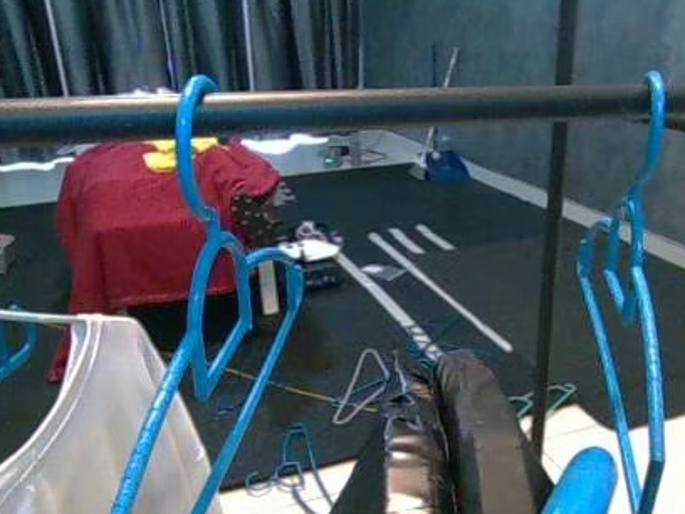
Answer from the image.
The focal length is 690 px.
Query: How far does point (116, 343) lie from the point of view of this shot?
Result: 16.7in.
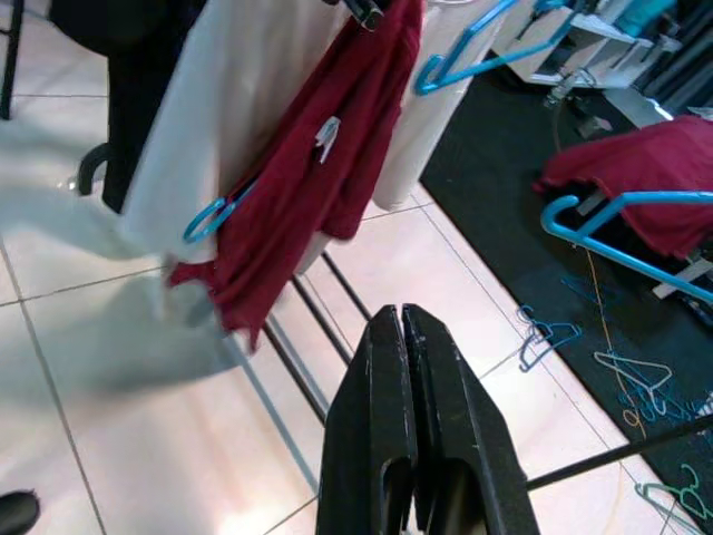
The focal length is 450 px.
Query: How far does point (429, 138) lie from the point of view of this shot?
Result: 22.4in.
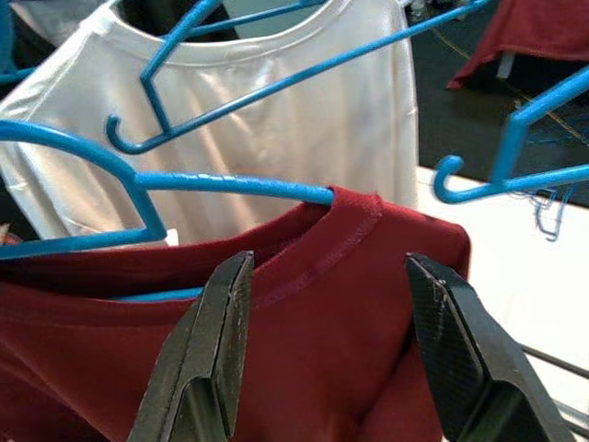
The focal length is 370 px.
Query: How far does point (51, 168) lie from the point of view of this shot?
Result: 11.7in.
